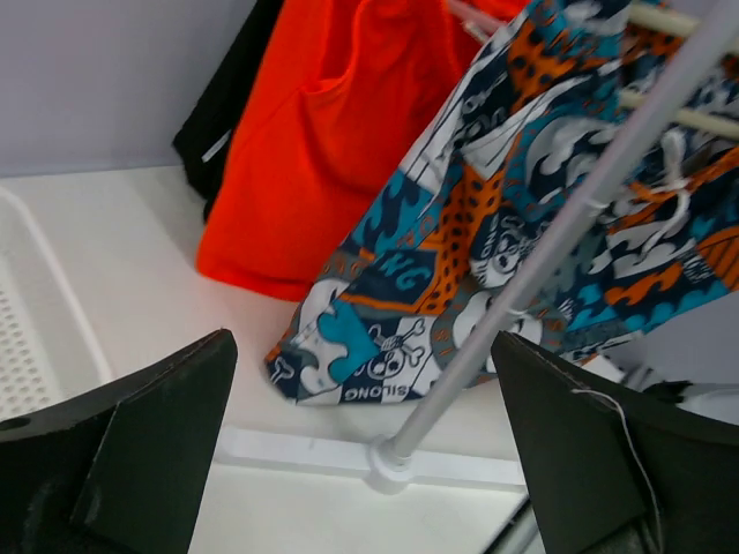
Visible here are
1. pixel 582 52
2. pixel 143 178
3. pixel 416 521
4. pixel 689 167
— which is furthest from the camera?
pixel 143 178

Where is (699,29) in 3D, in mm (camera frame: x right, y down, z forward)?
(170, -131, 231)

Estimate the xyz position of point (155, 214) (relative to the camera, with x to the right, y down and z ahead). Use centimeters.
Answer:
(-30.6, -9.5, 63.3)

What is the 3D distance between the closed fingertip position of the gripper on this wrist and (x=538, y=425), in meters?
0.060

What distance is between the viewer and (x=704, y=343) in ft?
2.507

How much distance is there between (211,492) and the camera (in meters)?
0.405

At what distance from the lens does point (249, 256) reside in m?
0.580

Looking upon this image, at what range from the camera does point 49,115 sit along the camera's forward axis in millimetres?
592

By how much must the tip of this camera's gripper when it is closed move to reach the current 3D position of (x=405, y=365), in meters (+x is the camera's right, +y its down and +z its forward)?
(0.041, 0.075, 0.359)

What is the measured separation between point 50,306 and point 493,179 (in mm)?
455

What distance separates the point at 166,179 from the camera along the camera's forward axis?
69.8 cm

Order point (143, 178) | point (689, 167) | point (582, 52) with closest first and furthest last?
point (582, 52) → point (689, 167) → point (143, 178)

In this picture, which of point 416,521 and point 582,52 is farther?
point 416,521

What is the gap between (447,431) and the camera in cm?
55.5

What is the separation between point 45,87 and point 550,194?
62.4 centimetres

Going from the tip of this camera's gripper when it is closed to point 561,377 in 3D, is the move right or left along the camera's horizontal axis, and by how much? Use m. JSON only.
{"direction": "right", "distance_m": 0.044}

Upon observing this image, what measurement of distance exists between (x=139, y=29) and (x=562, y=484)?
2.337 feet

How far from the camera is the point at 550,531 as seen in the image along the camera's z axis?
0.104 meters

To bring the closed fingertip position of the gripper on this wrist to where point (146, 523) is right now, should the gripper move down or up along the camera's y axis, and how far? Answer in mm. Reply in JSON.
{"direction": "down", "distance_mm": 29}

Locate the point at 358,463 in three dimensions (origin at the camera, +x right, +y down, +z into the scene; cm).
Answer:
(-1.3, 18.8, 46.3)

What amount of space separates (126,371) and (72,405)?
0.423 meters

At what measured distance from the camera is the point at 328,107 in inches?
17.34

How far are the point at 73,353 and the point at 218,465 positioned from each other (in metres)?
0.179

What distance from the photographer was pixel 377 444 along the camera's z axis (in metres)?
0.472

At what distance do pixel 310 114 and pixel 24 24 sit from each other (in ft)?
1.205

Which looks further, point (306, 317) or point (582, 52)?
point (306, 317)

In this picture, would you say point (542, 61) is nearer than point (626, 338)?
Yes
